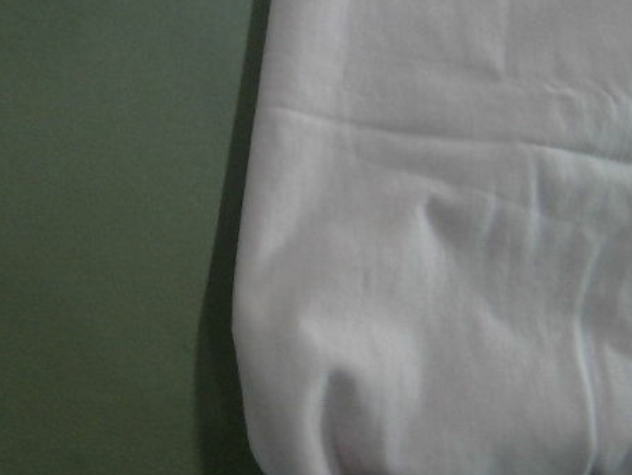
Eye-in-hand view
[INFO] the cloth located at <467, 231> / the spot at <478, 29> distance (cm): 5.9
[INFO] the spot at <141, 59> / the spot at <617, 105> distance (cm): 13.7
[INFO] the spot at <574, 151> / the spot at <486, 265> distance (cm): 4.4
[INFO] the spot at <535, 426> / the spot at <606, 145> distance (cm): 8.3
[INFO] the cloth located at <467, 231> camera range (cm): 17.8
[INFO] sensor-to-spot at <606, 145> distance (cm): 19.1
